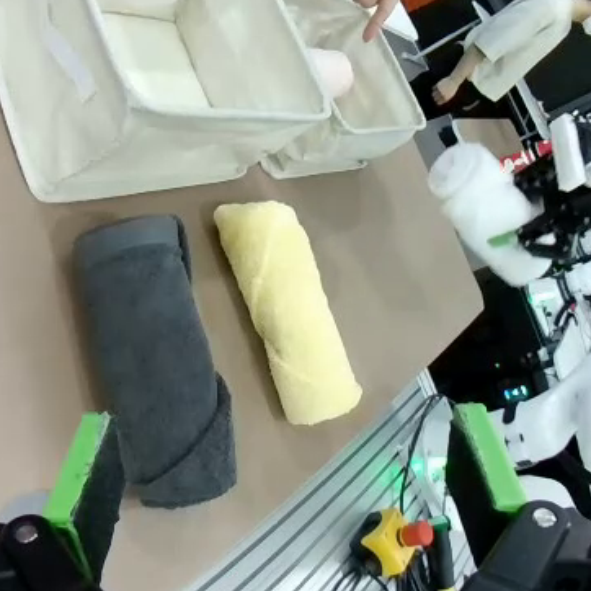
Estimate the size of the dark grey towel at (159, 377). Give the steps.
Actual span ≈ 19.8 cm
Endpoints: (117, 225), (194, 503)
Apparent span = √((194 - 117)² + (503 - 225)²) = 288 px
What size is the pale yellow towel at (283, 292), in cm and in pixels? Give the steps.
Actual span ≈ 21.2 cm
Endpoints: (251, 204), (330, 418)
Apparent span = √((330 - 251)² + (418 - 204)²) = 228 px
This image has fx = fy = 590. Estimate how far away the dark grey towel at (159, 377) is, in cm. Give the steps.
Distance = focal length × actual span / apparent span = 590 × 19.8 / 288 = 40.6 cm
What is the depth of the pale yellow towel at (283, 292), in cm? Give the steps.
Distance = focal length × actual span / apparent span = 590 × 21.2 / 228 = 54.9 cm
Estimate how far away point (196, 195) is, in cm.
58.6
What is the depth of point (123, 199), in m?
0.505
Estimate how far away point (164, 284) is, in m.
0.407
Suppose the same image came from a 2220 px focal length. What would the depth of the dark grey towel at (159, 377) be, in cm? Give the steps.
Distance = focal length × actual span / apparent span = 2220 × 19.8 / 288 = 152.6 cm
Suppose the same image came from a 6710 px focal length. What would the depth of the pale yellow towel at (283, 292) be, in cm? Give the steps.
Distance = focal length × actual span / apparent span = 6710 × 21.2 / 228 = 623.9 cm
